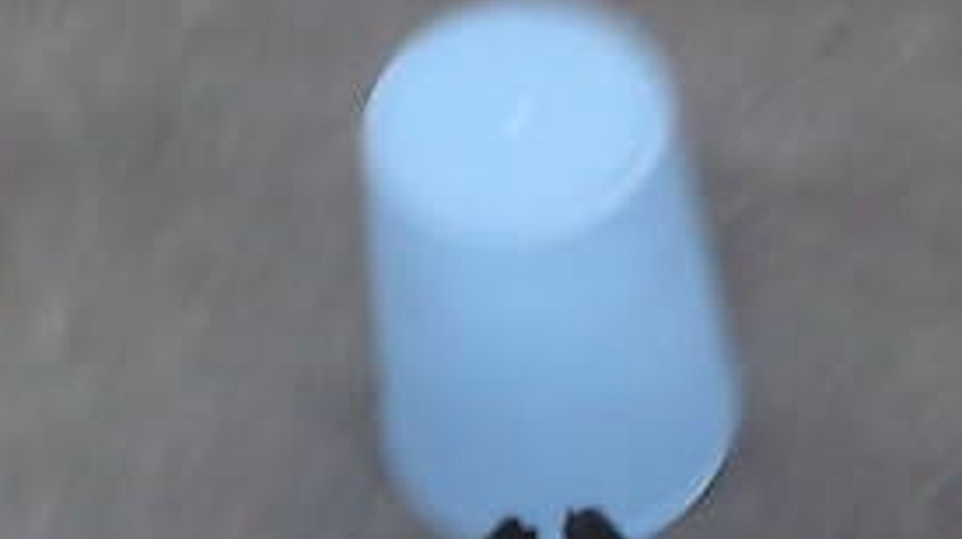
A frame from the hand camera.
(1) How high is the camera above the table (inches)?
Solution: 13.0 inches
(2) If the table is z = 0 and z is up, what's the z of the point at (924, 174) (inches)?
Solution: 0.0 inches
